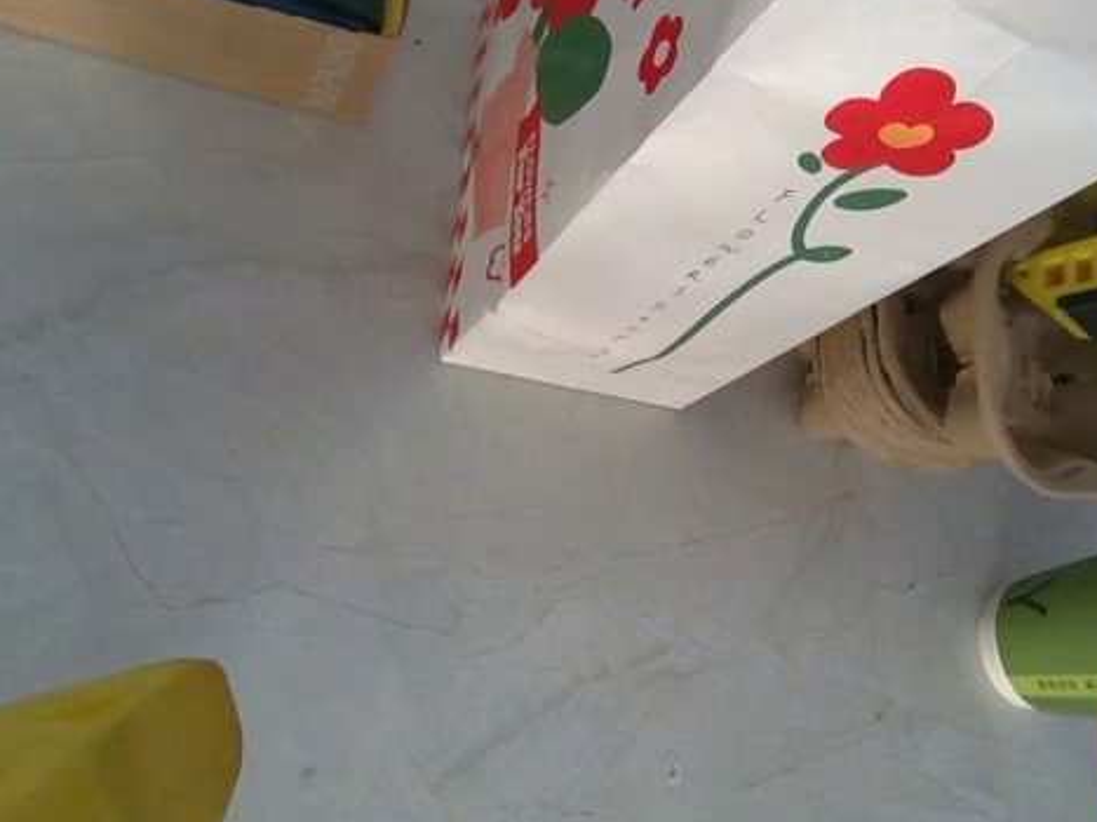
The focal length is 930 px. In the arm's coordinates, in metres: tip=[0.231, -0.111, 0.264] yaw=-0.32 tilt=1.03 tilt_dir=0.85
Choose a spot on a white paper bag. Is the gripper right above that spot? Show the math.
White paper bag: pixel (811, 38)
Going straight down, the gripper lands at: (235, 778)
Error right in the image ≈ 0.055 m
Error up in the image ≈ 0.140 m
Image right, in the arm's axes = (cos(yaw), sin(yaw)) = (cos(-0.32), sin(-0.32)) = (0.949, -0.315)
Image up, in the arm's axes = (-sin(yaw), cos(yaw)) = (0.315, 0.949)
Move = error right × image right + error up × image up = 0.055 × (0.949, -0.315) + 0.140 × (0.315, 0.949) = (0.096, 0.116) m
Goal = tip + move = (0.231, -0.111) + (0.096, 0.116) = (0.327, 0.005) m
Length of the move = √(0.096² + 0.116²) = 0.151 m
Lined up (within 0.02 m)? 0.151 ≥ 0.02, so no
